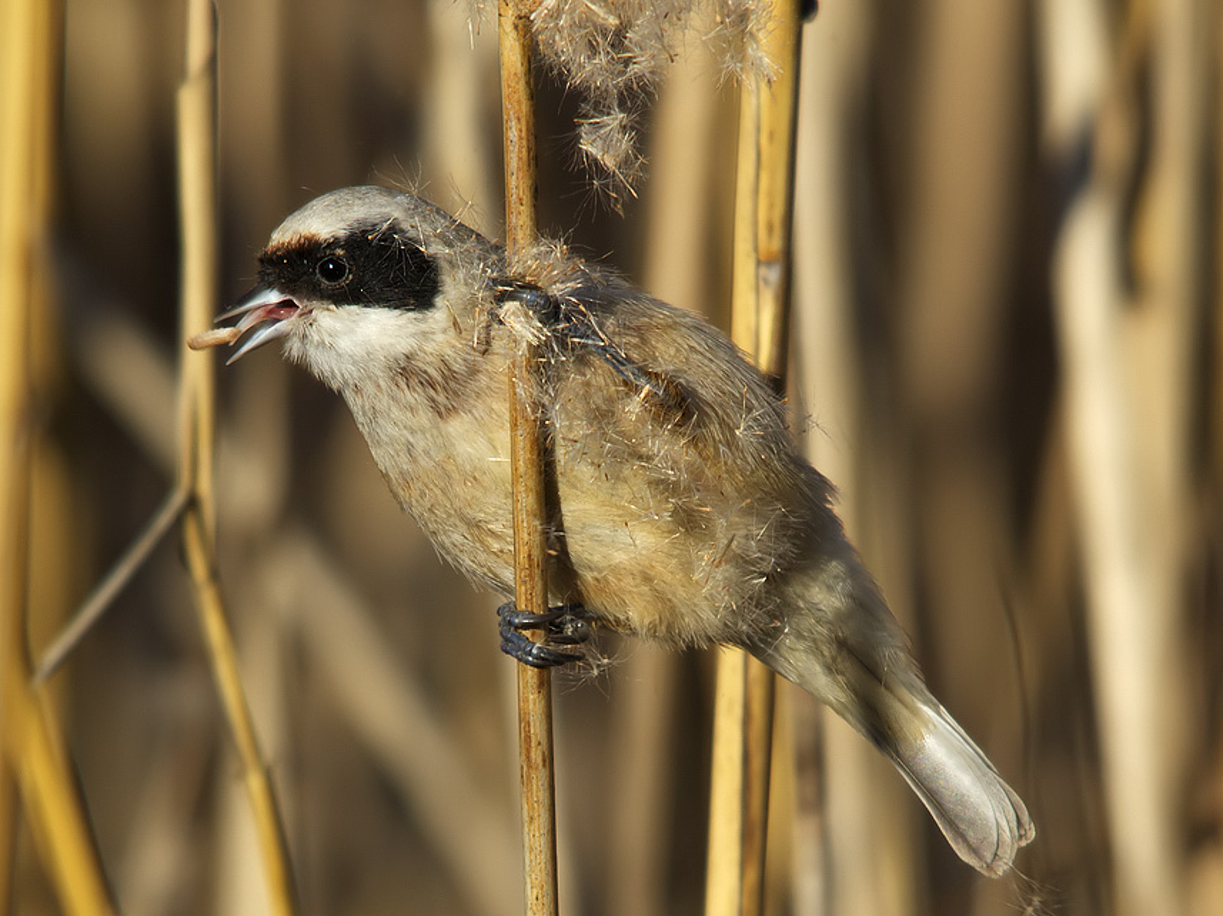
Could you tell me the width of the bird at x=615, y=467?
About 4 centimetres
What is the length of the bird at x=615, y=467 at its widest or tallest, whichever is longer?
About 10 centimetres
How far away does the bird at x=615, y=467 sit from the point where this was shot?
About 18 centimetres
